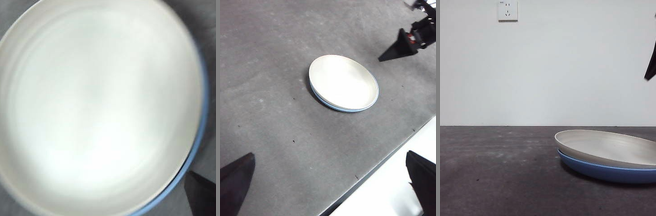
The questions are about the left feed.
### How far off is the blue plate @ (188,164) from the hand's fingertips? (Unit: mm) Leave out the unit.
105

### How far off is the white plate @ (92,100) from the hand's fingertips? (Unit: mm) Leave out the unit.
140

